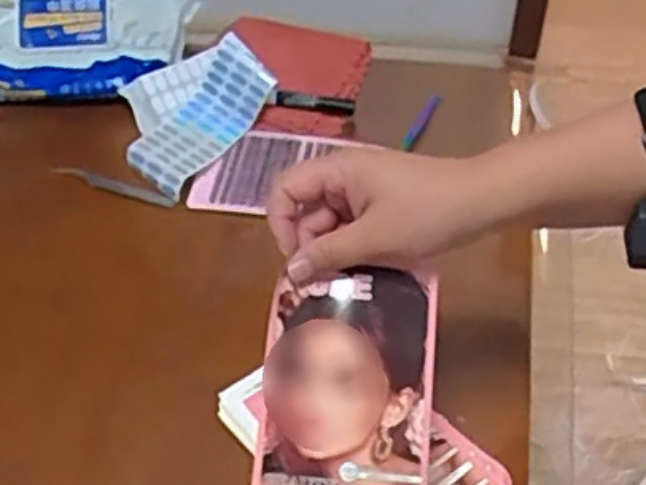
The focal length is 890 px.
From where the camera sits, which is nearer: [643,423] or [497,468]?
[497,468]

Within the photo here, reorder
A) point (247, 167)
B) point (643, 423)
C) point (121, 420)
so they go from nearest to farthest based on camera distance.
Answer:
point (121, 420), point (247, 167), point (643, 423)

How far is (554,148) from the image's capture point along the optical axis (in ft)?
1.666

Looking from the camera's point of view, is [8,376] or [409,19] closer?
[8,376]

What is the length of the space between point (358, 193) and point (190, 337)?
10.99 inches

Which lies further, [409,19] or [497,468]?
[409,19]

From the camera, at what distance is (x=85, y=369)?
720mm

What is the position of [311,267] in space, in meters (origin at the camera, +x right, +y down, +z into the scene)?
(-0.007, 0.015, 0.521)

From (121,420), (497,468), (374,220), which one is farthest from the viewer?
(121,420)

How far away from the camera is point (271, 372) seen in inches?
19.91

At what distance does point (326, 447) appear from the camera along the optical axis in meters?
0.501

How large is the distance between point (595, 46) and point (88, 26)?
1.699 metres

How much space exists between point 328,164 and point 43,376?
0.336 metres

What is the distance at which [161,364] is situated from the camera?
0.722 metres

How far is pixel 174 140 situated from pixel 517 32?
125.4 centimetres

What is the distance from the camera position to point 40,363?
0.723 metres

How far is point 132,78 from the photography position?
2.938 feet

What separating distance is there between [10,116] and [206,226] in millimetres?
277

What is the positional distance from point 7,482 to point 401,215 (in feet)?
1.246

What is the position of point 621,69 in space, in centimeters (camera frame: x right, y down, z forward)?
(78.3, -45.4, 233.1)

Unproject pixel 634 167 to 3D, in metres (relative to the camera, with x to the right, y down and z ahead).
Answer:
(0.175, -0.042, 0.497)

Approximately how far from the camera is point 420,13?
2198mm

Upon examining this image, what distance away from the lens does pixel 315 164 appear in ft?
1.716
